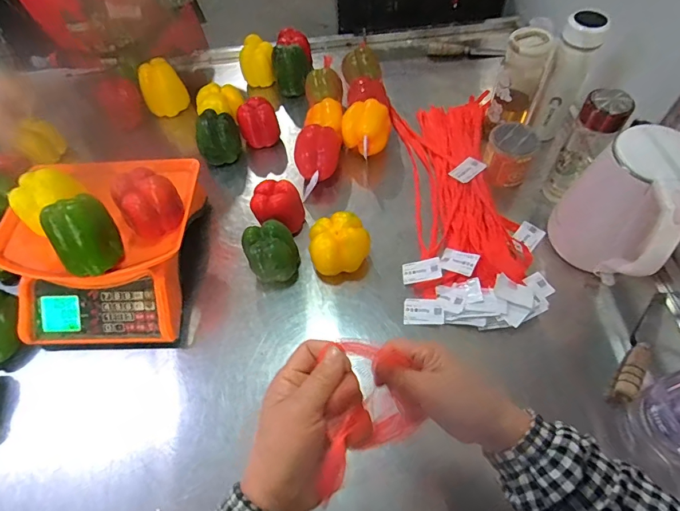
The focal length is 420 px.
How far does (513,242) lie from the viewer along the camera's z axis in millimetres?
705

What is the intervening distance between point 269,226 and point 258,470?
417 mm

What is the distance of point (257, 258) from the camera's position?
25.47 inches

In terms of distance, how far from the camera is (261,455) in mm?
300

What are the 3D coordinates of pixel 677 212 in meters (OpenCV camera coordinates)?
(0.415, -0.053, 0.514)

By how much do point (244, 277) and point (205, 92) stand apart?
447 millimetres

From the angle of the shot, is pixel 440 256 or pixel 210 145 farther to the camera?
pixel 210 145

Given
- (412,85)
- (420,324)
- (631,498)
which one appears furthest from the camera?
(412,85)

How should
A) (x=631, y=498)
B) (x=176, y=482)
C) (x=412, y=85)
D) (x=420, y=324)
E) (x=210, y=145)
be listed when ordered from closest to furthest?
(x=631, y=498) → (x=176, y=482) → (x=420, y=324) → (x=210, y=145) → (x=412, y=85)

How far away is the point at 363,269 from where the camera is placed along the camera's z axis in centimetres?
71.9

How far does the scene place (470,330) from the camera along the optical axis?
2.108ft

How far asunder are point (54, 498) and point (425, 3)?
4.487 feet

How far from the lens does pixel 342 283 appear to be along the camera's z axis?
70.8cm

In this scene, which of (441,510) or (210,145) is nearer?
(441,510)

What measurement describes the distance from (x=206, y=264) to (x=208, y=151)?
0.24m

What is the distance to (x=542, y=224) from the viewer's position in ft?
2.53

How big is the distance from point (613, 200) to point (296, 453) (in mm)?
564

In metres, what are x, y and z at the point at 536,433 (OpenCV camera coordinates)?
(0.169, 0.153, 0.360)

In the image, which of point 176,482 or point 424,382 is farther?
point 176,482

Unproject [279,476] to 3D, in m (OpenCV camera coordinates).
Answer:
(-0.043, 0.155, 0.292)

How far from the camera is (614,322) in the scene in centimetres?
83.8

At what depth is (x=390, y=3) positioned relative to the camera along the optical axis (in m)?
1.19

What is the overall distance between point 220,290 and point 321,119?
0.40m
